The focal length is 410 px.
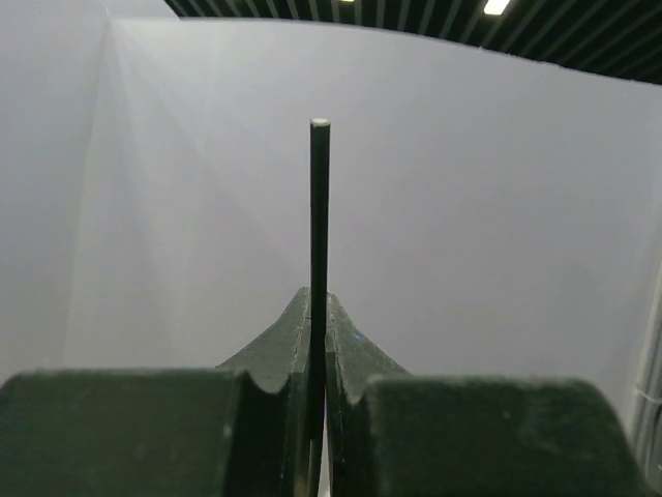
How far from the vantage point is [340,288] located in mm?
670

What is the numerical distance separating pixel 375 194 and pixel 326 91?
18.2 cm

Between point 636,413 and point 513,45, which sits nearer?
point 636,413

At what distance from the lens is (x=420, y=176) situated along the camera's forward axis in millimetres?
638

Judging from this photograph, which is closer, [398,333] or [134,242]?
[398,333]

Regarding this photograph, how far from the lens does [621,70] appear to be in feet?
9.133

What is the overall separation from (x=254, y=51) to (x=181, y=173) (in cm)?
23.6

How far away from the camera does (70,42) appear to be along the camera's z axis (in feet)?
2.134

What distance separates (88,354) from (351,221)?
0.557m

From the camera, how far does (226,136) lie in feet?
2.221

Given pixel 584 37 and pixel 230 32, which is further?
pixel 584 37

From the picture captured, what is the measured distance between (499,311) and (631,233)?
0.748ft

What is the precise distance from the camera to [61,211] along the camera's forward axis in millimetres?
700

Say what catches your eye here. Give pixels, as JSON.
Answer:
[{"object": "thin black pole", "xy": [319, 229]}]

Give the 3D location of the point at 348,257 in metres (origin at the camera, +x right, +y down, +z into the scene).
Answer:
(0.041, 0.008, 0.664)

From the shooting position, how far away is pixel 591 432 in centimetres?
3.1

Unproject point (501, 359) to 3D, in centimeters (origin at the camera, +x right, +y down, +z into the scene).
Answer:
(28.6, 17.2, 64.6)

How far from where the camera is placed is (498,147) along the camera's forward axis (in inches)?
24.41
